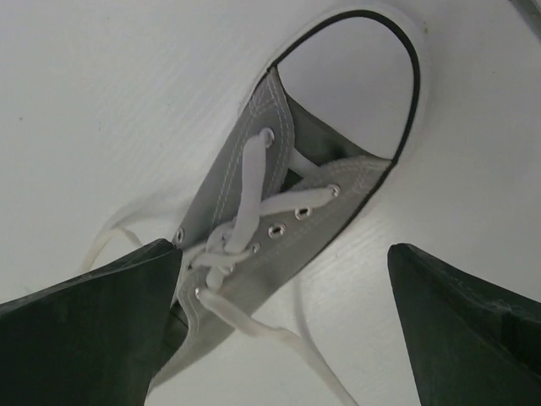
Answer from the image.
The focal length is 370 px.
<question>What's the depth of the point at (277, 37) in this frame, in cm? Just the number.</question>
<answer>20.4</answer>
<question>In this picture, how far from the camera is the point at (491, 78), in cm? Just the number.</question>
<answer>18.7</answer>
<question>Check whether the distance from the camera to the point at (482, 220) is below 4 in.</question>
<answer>No</answer>
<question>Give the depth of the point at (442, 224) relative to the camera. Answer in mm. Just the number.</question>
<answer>219</answer>
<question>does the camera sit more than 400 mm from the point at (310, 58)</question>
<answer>No</answer>
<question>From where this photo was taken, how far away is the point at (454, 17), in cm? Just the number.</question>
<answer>18.3</answer>
